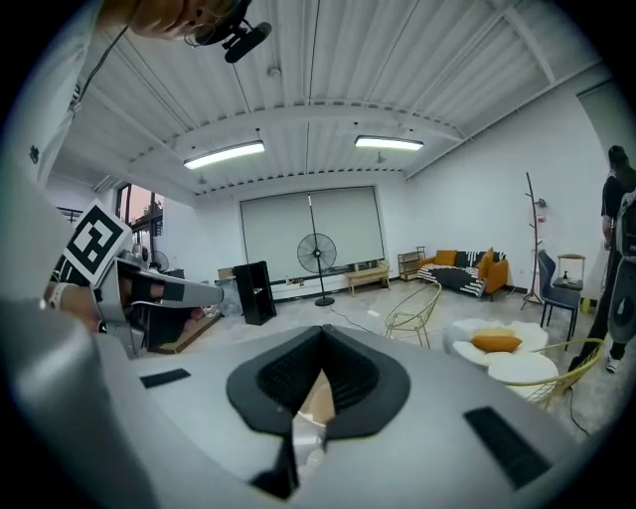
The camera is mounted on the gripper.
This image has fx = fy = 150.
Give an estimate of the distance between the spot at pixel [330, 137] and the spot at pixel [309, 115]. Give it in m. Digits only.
0.79

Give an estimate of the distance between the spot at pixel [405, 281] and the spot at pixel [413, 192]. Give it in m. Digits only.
2.43

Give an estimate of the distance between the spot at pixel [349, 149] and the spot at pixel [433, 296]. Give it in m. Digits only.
3.13

